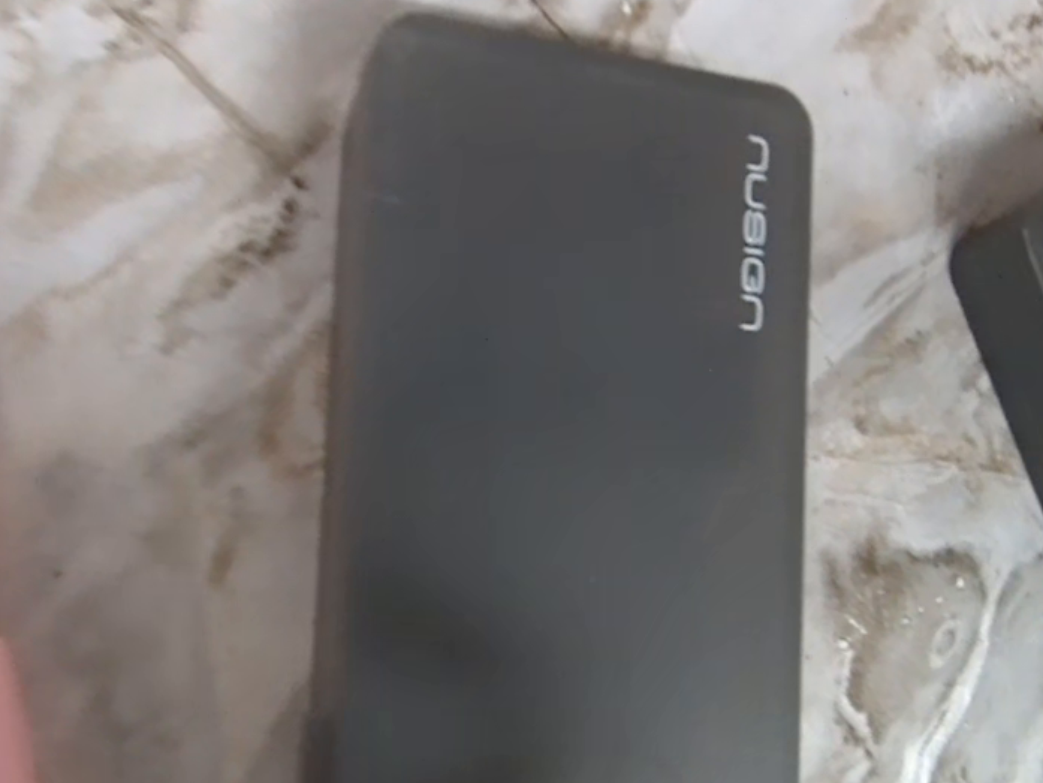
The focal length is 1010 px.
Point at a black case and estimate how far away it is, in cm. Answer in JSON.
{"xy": [554, 677], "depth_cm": 13.4}
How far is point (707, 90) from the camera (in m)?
0.144
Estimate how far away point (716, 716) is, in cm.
13.9
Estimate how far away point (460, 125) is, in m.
0.134
